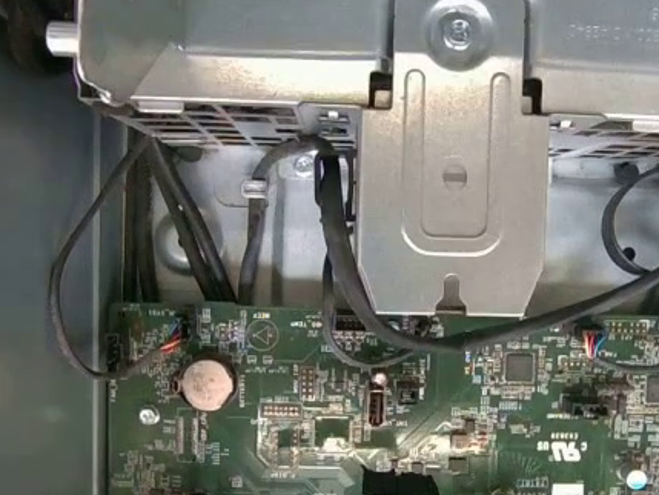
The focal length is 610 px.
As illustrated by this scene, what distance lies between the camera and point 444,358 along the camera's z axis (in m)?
0.24

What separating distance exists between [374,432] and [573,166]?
13.8cm

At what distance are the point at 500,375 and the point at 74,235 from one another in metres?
0.17

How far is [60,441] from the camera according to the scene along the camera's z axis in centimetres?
20.7

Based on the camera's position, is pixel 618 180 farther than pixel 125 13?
Yes

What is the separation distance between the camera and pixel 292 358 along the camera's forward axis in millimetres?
241

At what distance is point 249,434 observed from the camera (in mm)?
242

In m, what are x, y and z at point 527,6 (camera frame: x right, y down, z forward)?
(0.052, -0.062, 0.157)

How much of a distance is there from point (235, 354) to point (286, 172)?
0.08 meters

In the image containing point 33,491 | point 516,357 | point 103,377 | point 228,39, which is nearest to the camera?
point 228,39

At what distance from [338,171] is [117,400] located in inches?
5.32

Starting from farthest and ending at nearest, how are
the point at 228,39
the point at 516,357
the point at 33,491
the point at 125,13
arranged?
1. the point at 516,357
2. the point at 33,491
3. the point at 228,39
4. the point at 125,13

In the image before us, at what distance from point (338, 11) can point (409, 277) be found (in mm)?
70

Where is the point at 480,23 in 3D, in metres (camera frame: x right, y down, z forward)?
(0.039, -0.057, 0.156)

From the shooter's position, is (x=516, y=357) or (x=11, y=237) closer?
(x=11, y=237)

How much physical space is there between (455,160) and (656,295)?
15.0 cm

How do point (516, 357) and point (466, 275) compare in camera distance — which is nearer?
point (466, 275)

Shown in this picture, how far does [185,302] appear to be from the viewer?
0.851 ft

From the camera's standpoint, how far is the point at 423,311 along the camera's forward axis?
0.515ft

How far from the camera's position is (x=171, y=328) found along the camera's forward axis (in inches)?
9.51

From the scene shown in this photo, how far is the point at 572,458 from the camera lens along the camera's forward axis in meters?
0.24

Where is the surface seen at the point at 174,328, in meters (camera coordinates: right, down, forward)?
(-0.056, 0.029, 0.223)

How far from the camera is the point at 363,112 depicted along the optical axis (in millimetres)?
157
